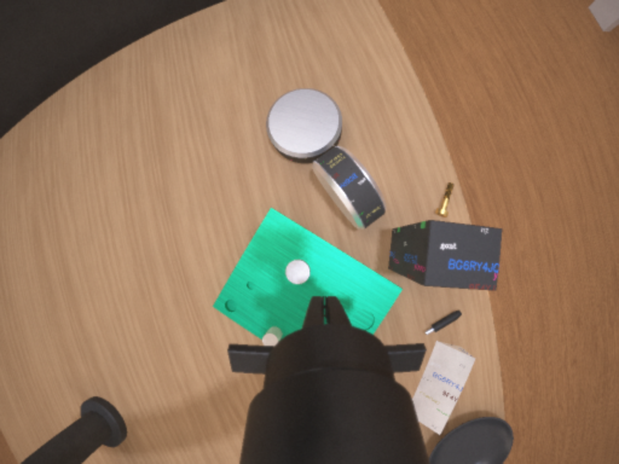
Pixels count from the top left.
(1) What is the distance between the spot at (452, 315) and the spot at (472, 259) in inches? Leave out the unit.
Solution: 6.3
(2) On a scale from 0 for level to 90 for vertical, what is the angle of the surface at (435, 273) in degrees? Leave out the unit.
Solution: 0
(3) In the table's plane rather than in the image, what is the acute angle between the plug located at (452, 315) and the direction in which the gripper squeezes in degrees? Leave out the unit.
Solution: 29
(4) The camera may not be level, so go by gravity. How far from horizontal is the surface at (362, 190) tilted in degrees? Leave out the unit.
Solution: 18
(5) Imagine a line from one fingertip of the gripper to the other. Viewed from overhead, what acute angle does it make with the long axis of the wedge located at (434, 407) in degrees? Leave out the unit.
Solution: 74
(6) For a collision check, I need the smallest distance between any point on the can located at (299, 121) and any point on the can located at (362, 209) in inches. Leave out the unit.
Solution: 0.3
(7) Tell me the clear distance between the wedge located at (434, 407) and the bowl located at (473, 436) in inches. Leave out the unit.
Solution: 0.9
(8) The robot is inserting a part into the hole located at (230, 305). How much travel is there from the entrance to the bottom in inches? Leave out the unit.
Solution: 0.3
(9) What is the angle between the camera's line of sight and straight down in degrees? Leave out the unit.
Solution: 5
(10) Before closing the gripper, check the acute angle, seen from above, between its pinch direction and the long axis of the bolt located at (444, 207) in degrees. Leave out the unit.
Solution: 69
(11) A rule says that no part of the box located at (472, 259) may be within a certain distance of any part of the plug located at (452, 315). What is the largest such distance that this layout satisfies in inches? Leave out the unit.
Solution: 2.0
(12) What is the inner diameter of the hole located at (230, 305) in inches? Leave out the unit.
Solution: 0.6
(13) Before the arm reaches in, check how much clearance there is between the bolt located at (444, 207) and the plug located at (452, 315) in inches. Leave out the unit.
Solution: 4.4
